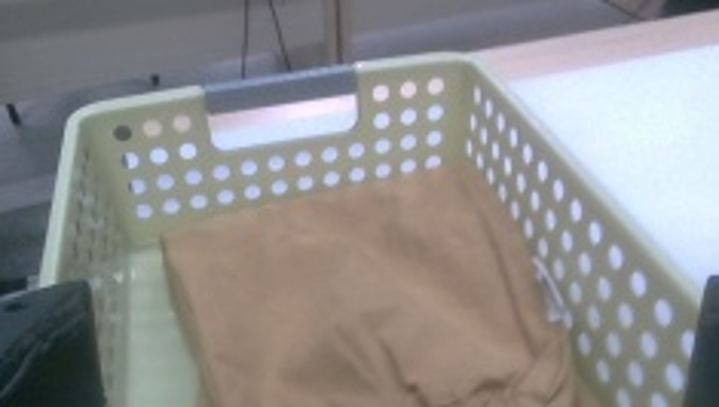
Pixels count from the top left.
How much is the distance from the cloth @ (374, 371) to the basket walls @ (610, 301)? They're about 93mm apart.
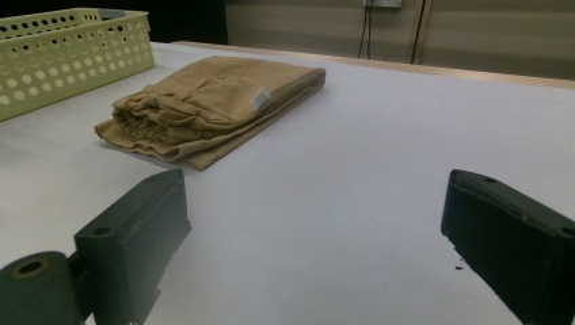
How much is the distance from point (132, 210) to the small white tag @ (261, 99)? They're about 236mm apart.
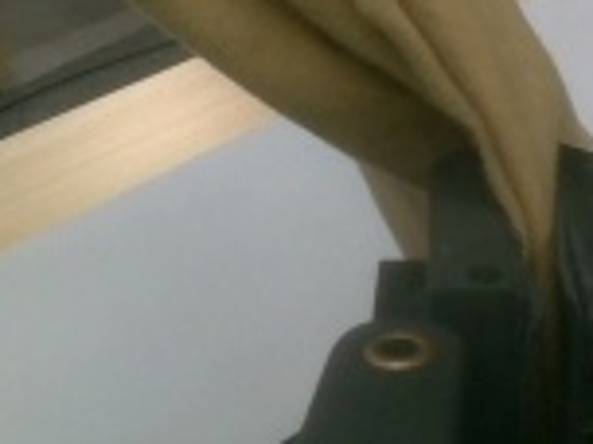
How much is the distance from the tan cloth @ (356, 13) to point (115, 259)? They're about 296mm apart.
